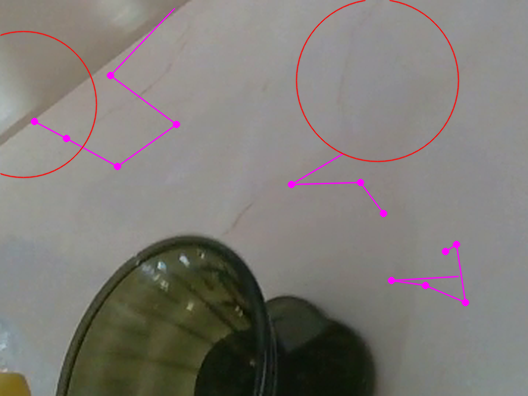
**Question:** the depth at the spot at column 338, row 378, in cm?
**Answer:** 23.7

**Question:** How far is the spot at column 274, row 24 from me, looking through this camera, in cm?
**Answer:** 38.2

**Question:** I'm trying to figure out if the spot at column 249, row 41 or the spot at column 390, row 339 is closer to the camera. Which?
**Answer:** spot at column 390, row 339

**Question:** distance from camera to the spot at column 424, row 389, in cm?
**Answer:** 22.4

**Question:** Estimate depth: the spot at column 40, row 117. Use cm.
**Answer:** 55.6

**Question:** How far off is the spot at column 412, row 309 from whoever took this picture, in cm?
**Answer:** 24.1

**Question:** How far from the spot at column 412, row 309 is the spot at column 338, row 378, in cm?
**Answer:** 4.2

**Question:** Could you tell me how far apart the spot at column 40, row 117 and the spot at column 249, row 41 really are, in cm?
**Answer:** 26.0

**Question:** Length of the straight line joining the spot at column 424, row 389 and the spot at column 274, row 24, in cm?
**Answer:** 25.4

